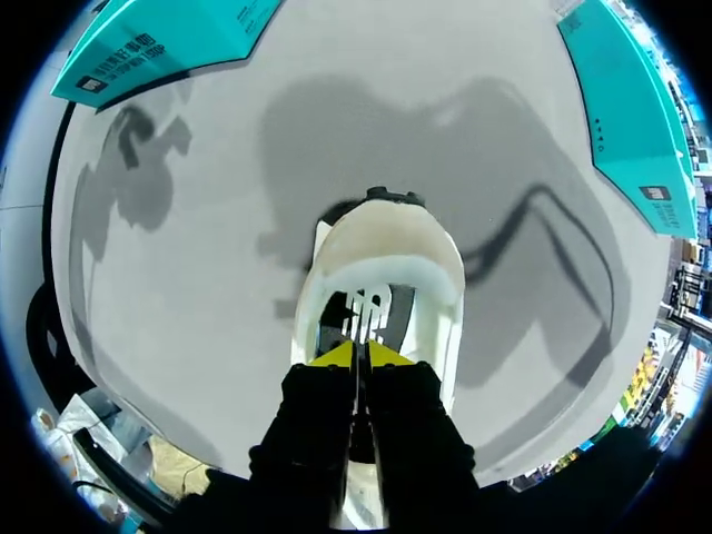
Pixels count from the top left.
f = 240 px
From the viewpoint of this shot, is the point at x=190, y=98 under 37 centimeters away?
yes
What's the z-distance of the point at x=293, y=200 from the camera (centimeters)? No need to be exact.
Around 17 centimeters.
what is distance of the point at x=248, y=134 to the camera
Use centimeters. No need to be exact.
That's 17 centimeters.
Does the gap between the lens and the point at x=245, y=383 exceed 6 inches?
yes
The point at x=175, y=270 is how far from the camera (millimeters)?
Its depth is about 182 millimeters.
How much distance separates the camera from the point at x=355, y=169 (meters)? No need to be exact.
0.17 meters.
